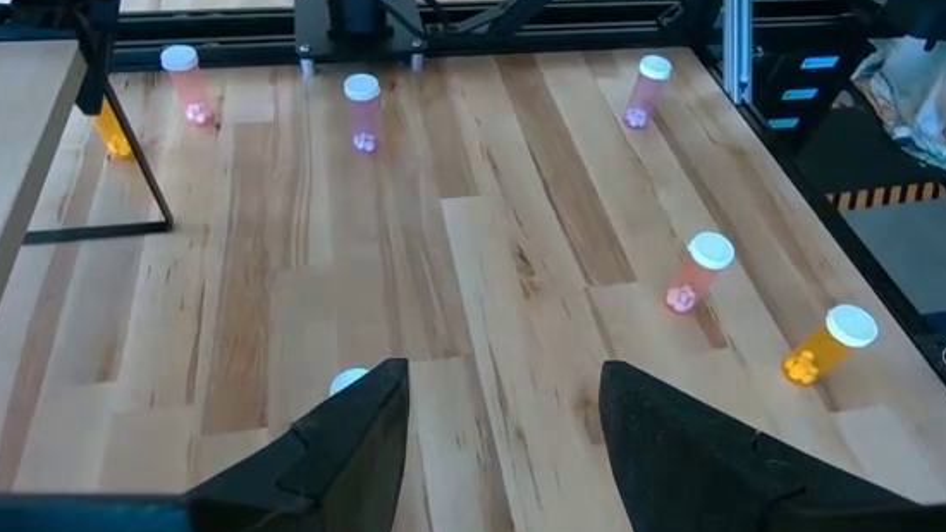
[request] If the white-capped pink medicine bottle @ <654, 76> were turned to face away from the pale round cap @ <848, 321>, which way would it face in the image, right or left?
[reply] left
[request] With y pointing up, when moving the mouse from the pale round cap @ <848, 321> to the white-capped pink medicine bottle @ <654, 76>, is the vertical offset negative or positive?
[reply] positive
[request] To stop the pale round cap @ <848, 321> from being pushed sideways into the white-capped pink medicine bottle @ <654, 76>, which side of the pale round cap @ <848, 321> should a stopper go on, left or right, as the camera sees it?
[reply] left
